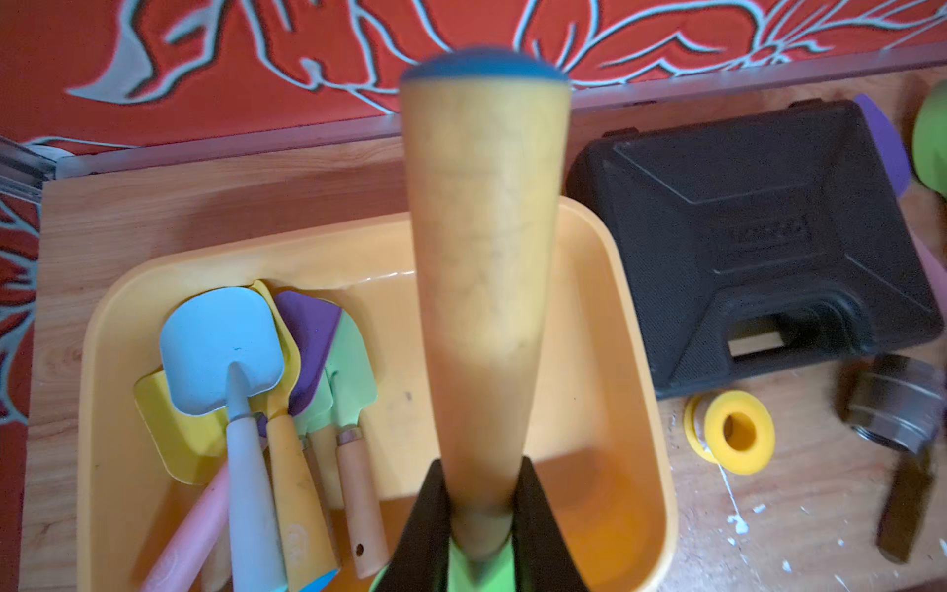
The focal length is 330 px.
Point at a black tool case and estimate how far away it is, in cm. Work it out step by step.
Pixel: (747, 210)
Opposite edges: (725, 120), (778, 369)
Size in the image = sqrt((778 - 725)**2 + (369 - 120)**2) = 255 px
Real size ~ 18.2 cm
Depth = focal length * real size / size in the image = 330 * 18.2 / 255 = 23.6 cm
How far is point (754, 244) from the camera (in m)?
0.24
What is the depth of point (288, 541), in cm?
19.6
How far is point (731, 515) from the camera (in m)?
0.27
